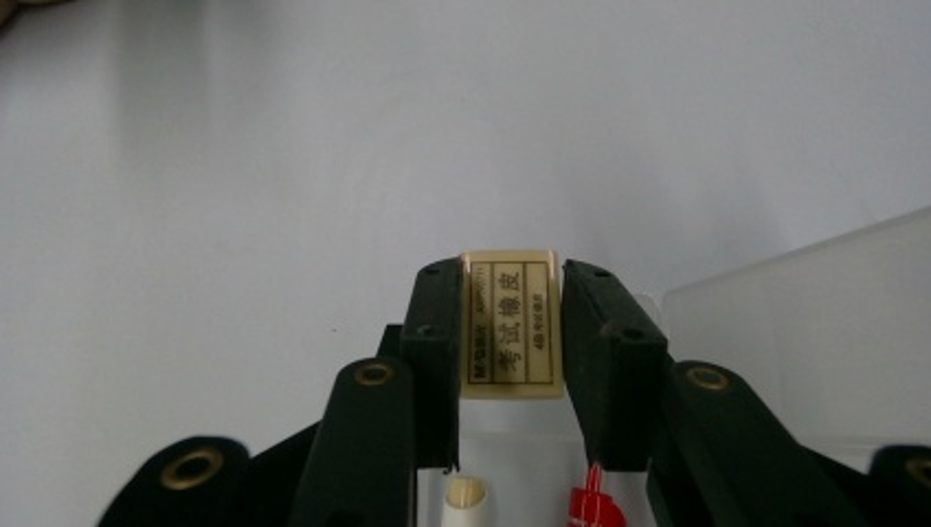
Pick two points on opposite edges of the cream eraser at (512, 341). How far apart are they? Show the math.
Real span ≈ 2.7 cm
Edges: (512, 251), (512, 398)
Span in the image = 398 - 251 = 147 px
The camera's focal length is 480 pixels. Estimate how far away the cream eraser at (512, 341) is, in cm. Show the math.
Depth = focal length · real span / span in the image = 480 · 2.7 / 147 = 8.8 cm
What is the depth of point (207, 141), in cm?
19.6
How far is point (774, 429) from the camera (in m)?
0.06
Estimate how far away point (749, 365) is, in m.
0.16
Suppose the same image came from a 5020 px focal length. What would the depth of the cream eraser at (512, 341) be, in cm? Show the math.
Depth = focal length · real span / span in the image = 5020 · 2.7 / 147 = 92.2 cm
